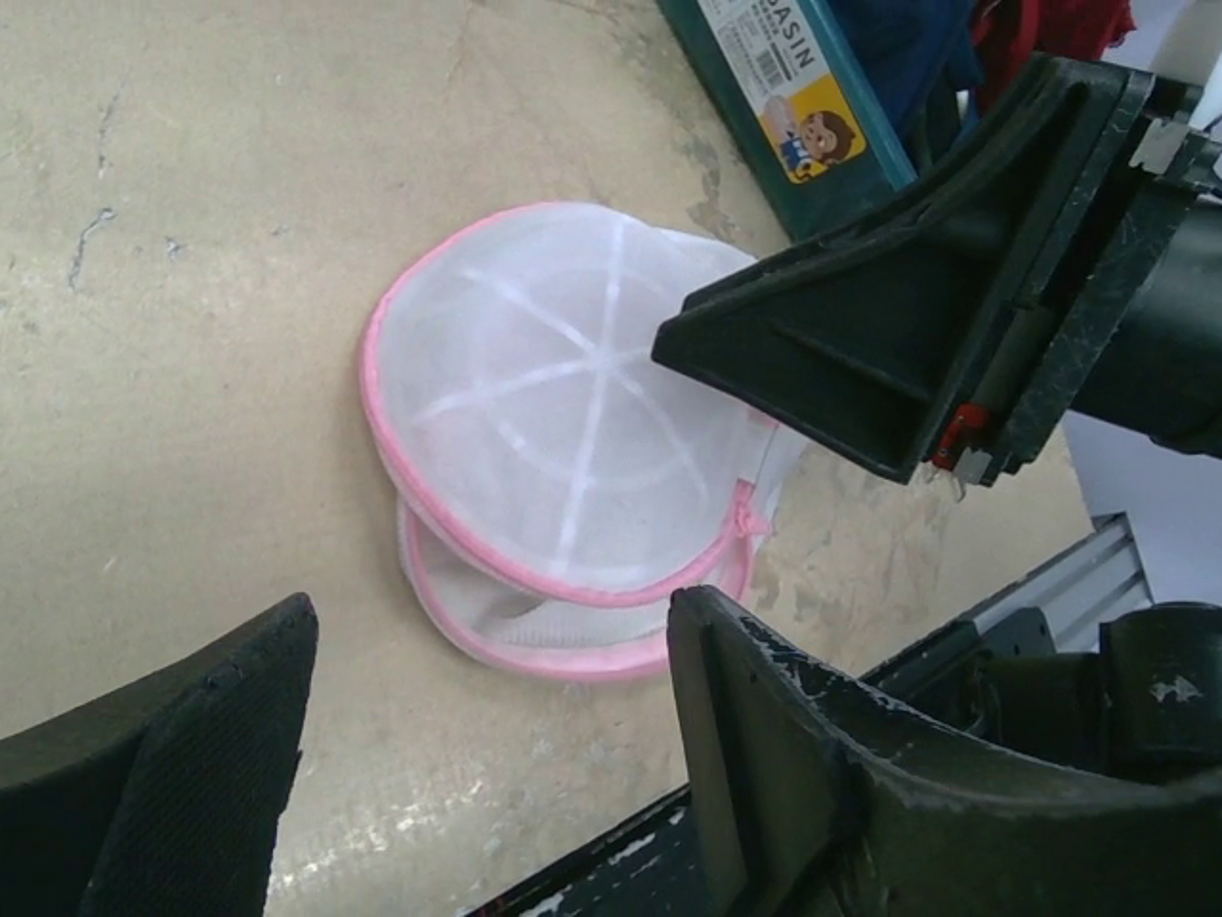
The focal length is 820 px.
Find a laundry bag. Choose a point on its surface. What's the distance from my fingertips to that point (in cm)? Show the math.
Where the fingertips would meet: at (505, 605), depth: about 14.8 cm
Laundry bag: at (585, 469), depth: about 27.1 cm
Ahead = object depth - fingertip depth = 27.1 - 14.8 = 12.3 cm
Right of the fingertips: about 2.0 cm
Down from the fingertips: about -2.4 cm
Distance = sqrt(ahead^2 + right^2 + down^2) = sqrt(12.3^2 + 2.0^2 + (-2.4)^2) = 12.7 cm
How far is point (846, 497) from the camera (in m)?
0.441
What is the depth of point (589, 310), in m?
0.285
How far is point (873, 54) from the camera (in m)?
0.372
